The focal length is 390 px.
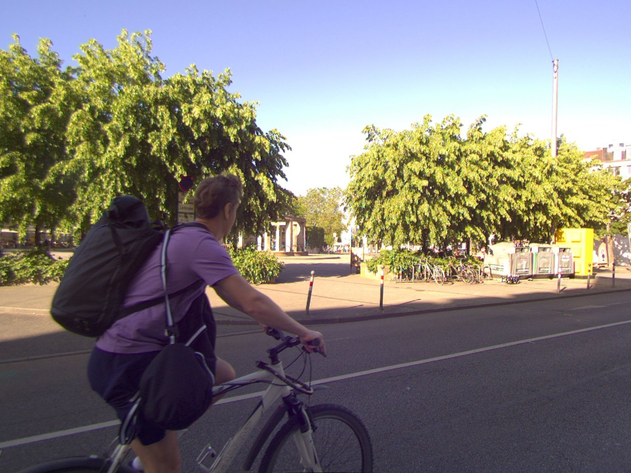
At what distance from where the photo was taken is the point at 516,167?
17642mm

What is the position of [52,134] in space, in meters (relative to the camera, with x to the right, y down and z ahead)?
(-8.18, -3.07, 12.44)

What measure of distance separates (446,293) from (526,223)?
9.96m

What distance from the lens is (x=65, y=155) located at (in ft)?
40.3

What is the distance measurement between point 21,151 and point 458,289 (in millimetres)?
14345

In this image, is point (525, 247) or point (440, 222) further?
point (525, 247)

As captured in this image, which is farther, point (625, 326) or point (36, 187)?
point (36, 187)

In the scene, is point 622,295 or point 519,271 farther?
point 519,271

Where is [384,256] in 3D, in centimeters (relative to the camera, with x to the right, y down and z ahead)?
(293, 80, 1616)

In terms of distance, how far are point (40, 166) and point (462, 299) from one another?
43.7ft

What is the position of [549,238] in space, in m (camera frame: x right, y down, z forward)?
(12.19, 0.09, 19.79)

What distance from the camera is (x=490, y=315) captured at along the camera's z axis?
8.50m

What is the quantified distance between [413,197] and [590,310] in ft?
24.1

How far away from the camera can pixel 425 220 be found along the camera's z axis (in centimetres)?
1575

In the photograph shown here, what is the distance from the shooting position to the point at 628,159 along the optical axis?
6562 cm

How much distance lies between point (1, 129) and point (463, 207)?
52.4 ft

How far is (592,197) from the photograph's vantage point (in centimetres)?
2098

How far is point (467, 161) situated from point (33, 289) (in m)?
16.3

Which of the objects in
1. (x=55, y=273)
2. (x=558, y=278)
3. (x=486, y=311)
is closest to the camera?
(x=486, y=311)

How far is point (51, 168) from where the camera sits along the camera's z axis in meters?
11.9

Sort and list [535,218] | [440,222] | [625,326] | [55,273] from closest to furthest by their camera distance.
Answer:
[625,326], [55,273], [440,222], [535,218]

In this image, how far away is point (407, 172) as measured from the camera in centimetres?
1568

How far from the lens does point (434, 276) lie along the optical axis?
595 inches
